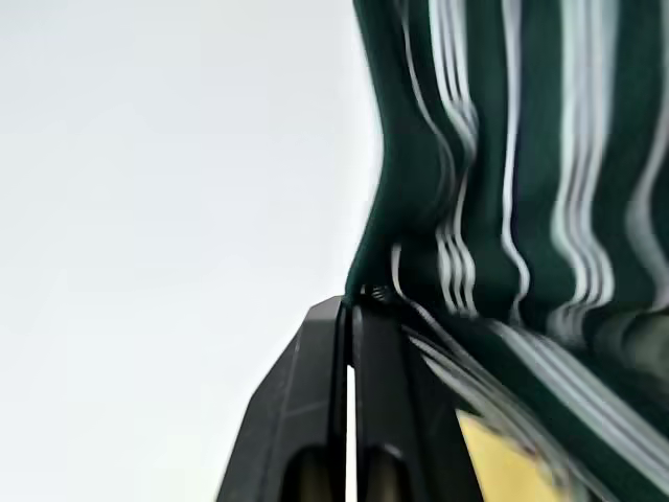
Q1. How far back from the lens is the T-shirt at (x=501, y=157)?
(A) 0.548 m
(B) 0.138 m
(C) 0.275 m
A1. (B) 0.138 m

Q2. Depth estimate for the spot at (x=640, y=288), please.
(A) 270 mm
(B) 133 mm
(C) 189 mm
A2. (B) 133 mm

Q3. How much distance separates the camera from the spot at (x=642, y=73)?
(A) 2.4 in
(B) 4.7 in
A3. (B) 4.7 in

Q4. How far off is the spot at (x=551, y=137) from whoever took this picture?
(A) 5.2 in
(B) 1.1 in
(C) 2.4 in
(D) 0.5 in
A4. (A) 5.2 in

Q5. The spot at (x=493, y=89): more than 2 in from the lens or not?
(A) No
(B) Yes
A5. (B) Yes

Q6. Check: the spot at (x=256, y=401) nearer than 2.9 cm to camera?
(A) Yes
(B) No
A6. (B) No

